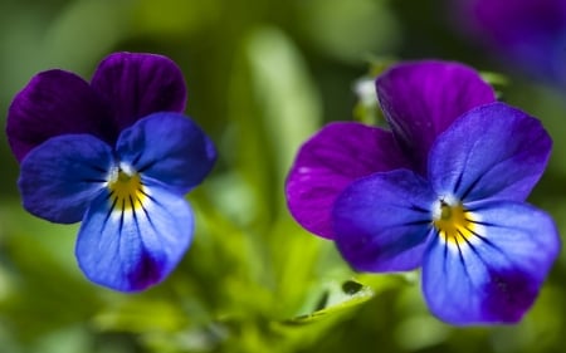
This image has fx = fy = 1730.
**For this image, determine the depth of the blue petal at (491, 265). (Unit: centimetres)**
21.9 centimetres

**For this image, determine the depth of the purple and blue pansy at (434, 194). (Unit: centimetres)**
22.4 centimetres

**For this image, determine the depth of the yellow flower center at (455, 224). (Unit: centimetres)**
22.4 centimetres

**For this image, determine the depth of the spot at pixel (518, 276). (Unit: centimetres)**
21.7 centimetres

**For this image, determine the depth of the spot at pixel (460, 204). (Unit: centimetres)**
22.5 centimetres

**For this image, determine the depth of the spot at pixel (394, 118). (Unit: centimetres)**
22.5 centimetres

